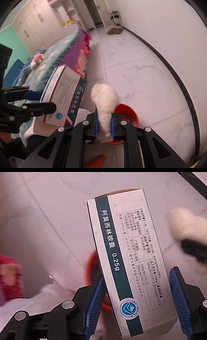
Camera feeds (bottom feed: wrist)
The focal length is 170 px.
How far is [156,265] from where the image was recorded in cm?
10.7

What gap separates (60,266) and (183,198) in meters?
0.745

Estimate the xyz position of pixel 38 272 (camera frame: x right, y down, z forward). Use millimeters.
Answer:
(-292, 80, 710)

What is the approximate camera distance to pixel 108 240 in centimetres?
11.1

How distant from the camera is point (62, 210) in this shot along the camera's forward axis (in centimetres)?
78.8

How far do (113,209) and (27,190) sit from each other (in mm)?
894

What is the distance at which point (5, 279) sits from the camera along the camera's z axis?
428 mm

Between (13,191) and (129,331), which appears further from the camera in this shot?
(13,191)

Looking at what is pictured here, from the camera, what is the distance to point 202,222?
0.143 metres

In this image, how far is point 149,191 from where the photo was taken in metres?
0.827

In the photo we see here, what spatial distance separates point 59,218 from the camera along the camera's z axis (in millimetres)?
778

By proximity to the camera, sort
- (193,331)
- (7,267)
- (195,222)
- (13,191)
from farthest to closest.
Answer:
(13,191)
(7,267)
(195,222)
(193,331)

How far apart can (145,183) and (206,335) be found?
35.99 inches

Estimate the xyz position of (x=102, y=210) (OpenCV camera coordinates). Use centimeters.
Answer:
(-0.1, -3.1, 11.3)

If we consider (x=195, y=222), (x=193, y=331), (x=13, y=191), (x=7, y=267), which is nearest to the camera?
(x=193, y=331)

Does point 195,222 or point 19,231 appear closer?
point 195,222

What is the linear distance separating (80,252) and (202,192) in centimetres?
77.8

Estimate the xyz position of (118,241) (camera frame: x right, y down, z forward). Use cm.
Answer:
(1.0, -0.9, 11.0)

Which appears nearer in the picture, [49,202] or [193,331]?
[193,331]

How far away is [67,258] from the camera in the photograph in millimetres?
729

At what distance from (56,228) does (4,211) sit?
13.75 inches

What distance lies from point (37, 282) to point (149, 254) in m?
0.689

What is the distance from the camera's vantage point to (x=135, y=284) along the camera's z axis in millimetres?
106
